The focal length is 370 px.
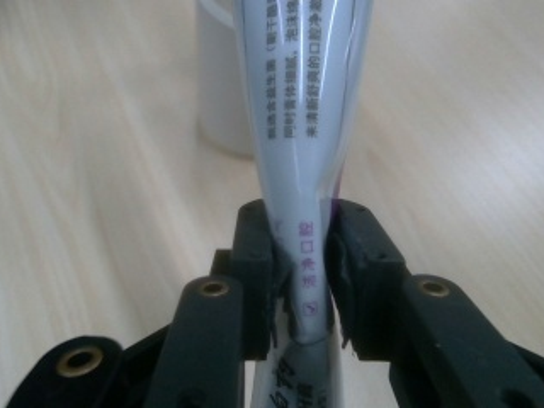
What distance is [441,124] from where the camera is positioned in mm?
296

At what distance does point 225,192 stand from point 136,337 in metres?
0.096

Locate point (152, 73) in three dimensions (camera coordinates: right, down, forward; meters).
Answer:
(-0.086, -0.094, 0.263)

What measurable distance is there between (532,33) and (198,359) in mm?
482

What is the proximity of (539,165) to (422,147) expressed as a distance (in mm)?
102

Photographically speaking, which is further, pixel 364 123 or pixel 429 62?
pixel 429 62

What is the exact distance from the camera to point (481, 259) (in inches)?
9.61

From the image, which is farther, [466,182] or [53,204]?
[466,182]

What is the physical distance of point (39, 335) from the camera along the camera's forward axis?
0.176 metres

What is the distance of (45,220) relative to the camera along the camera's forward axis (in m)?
0.202

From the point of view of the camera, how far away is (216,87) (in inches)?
7.97

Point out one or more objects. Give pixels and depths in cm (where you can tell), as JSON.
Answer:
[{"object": "tube", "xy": [306, 170]}, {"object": "cup", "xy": [225, 84], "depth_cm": 19.7}]

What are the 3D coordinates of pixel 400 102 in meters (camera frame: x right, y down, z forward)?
(0.103, -0.082, 0.299)

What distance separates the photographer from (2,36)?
0.835 feet

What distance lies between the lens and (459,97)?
12.44 inches

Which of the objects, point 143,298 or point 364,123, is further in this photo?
point 364,123

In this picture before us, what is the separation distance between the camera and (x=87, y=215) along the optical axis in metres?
0.207

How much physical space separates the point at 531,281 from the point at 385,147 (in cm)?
13.1
